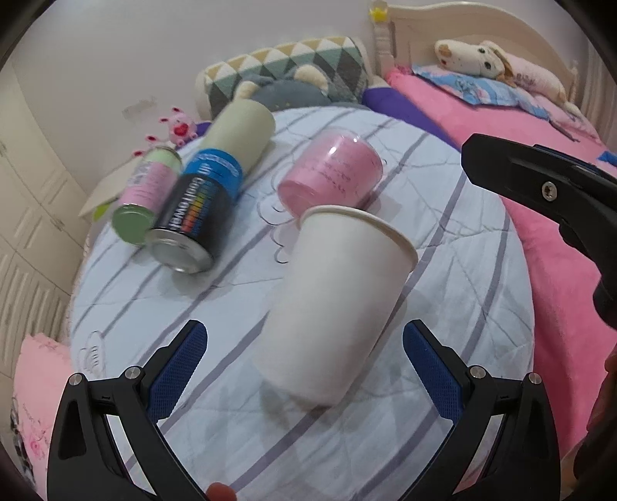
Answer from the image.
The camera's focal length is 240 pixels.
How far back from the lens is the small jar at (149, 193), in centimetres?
21.1 centimetres
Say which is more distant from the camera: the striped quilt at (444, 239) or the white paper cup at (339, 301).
the striped quilt
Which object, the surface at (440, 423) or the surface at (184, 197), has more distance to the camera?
the surface at (184, 197)
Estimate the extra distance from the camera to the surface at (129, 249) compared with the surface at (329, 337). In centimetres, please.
14.3 centimetres
